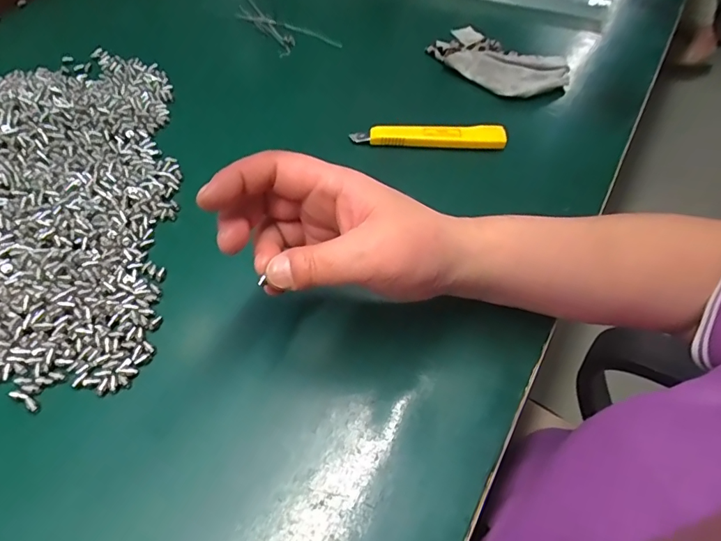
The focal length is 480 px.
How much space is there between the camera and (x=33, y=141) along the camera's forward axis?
376 millimetres

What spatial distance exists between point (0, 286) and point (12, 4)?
38.7cm

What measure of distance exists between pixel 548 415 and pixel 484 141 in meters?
0.32

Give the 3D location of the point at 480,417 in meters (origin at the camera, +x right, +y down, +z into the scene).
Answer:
(0.070, 0.085, 0.278)

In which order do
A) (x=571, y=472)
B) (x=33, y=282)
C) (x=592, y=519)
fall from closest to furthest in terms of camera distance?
(x=592, y=519) → (x=571, y=472) → (x=33, y=282)

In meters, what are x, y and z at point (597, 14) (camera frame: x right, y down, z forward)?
(0.279, -0.301, 0.567)

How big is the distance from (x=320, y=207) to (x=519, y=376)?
0.525ft

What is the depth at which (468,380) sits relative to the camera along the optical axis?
29.1 centimetres

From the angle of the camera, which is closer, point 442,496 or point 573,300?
point 442,496

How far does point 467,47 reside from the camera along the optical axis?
1.574ft

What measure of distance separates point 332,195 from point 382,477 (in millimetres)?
152

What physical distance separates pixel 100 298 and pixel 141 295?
25 millimetres

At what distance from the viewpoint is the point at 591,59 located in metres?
0.51

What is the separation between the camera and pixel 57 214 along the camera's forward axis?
0.34 metres

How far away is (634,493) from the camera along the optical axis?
233 mm

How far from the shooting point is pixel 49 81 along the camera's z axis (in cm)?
42.1

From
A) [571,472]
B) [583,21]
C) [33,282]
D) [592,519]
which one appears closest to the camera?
[592,519]

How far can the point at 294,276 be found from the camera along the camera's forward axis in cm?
23.3

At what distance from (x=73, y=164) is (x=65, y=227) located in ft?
0.22

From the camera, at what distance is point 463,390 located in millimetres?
286

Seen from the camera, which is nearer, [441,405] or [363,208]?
[363,208]

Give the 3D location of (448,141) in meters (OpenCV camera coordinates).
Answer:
(0.073, -0.108, 0.403)
